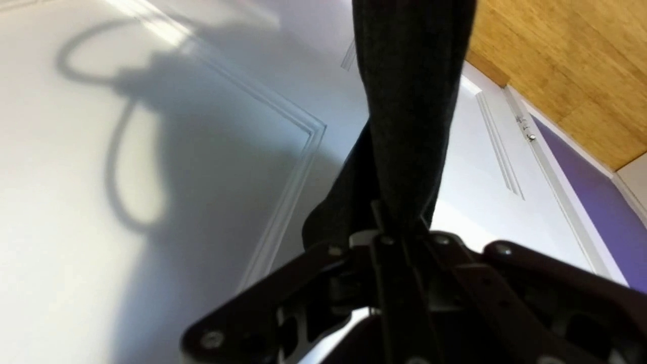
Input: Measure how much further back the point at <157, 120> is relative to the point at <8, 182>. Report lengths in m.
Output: 0.096 metres
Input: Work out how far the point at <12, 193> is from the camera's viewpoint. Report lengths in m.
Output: 0.216 metres
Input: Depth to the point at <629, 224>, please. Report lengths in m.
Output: 1.005 metres
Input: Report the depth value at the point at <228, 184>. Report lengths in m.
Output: 0.310 metres
